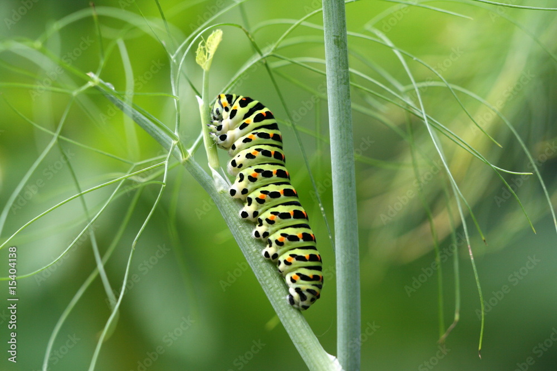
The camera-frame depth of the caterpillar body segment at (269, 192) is 11.6 centimeters.
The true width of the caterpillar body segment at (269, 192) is 0.9 centimeters.
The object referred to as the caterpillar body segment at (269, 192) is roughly 3.9 centimeters long.
